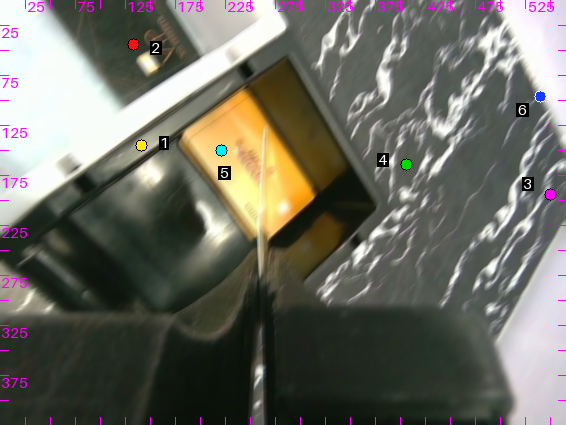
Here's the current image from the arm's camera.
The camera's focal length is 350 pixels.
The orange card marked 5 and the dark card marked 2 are 0.081 m apart.
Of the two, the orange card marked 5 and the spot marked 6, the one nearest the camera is the orange card marked 5.
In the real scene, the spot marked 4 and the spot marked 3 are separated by 0.247 m, point to point.
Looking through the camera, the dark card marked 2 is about 0.207 m away.
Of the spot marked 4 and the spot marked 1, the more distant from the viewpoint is the spot marked 4.
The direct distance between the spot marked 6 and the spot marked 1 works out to 0.460 m.
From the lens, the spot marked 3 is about 0.431 m away.
